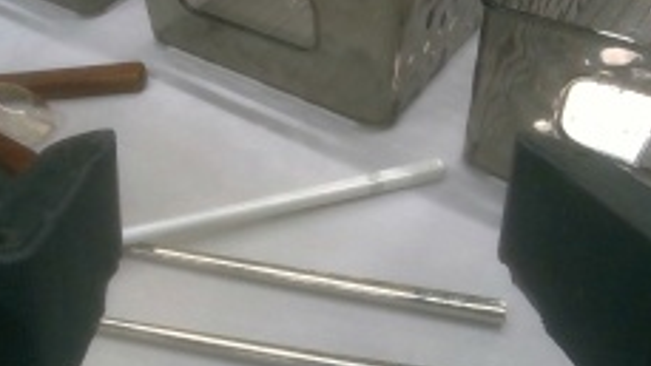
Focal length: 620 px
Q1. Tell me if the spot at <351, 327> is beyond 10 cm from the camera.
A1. Yes

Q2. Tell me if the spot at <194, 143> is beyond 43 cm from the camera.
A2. No

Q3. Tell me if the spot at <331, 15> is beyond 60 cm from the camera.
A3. No

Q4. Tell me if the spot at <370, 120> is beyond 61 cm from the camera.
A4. No

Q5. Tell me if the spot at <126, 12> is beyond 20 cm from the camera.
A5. Yes

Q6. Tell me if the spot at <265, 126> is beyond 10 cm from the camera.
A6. Yes

